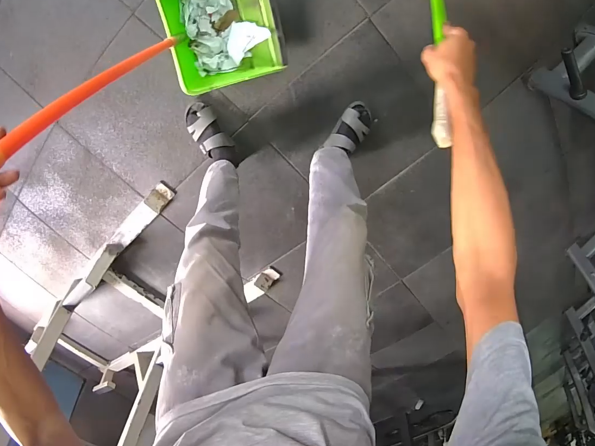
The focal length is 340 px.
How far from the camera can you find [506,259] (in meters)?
0.316

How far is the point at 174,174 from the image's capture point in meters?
1.108

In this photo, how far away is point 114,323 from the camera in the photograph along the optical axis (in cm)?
162.1

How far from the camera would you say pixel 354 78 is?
0.956 metres

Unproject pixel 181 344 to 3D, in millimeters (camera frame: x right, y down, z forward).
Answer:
(-184, 205, 507)

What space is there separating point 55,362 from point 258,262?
2.017m

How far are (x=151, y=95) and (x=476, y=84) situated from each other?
3.034 feet

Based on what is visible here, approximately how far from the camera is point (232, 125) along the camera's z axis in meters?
1.009

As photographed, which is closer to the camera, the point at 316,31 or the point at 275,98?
the point at 316,31

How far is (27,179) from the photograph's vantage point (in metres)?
1.062

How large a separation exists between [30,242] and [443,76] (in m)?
1.792

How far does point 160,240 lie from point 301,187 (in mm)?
600

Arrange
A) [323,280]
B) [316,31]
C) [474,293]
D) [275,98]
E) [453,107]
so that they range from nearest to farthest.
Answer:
[474,293]
[453,107]
[323,280]
[316,31]
[275,98]

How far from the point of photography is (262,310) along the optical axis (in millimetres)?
1525

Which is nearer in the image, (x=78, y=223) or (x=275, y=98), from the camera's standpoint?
(x=275, y=98)

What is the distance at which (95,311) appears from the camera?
5.049 ft

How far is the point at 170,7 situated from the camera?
2.182ft

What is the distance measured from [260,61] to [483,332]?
0.835 m

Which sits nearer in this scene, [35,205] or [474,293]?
[474,293]

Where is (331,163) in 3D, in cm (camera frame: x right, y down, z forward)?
(9.6, -15.9, 90.8)

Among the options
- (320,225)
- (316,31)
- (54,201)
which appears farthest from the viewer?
(54,201)

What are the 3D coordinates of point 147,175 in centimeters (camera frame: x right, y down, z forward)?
(-53.2, -16.9, 110.7)

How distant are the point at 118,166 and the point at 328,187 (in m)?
0.765
